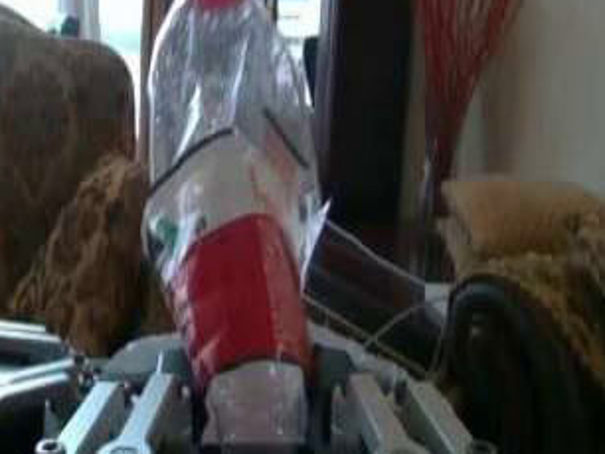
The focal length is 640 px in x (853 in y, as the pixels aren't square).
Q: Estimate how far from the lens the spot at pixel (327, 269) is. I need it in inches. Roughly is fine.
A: 78 in
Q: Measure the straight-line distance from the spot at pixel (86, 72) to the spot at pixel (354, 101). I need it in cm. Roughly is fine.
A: 122 cm
